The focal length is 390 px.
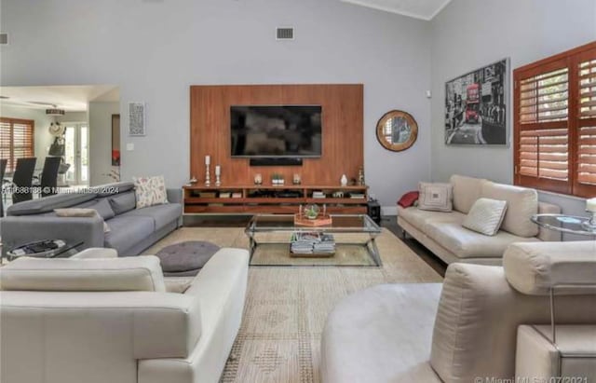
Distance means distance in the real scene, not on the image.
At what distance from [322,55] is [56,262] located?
588 centimetres

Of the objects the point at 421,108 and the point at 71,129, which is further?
the point at 71,129

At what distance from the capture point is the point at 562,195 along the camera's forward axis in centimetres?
352

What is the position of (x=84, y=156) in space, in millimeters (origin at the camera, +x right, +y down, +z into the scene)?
(-6791, -1124, 12266)

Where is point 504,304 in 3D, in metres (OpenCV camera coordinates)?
(0.58, 0.32, 1.09)

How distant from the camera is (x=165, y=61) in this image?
6.67 m

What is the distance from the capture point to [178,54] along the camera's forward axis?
21.8ft

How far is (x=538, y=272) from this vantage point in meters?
1.01

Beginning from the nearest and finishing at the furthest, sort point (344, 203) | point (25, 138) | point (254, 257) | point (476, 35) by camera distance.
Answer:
1. point (254, 257)
2. point (476, 35)
3. point (344, 203)
4. point (25, 138)

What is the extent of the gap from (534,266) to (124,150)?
694cm

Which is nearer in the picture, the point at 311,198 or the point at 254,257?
the point at 254,257

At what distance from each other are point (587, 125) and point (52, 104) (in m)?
11.2

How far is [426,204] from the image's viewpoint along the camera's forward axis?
194 inches

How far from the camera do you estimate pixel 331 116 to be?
6.65 meters

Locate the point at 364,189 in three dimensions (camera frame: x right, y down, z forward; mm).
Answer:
(1104, -31, 6402)

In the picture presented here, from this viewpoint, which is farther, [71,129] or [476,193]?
[71,129]

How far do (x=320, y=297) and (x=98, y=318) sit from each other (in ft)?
6.85

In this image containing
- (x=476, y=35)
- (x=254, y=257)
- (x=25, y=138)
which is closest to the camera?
(x=254, y=257)

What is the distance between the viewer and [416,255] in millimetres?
4457

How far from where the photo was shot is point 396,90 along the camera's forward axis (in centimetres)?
668

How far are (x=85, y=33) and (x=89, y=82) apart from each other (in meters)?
0.84

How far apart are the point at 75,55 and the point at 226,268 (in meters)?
6.44

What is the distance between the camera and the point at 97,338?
1344 mm
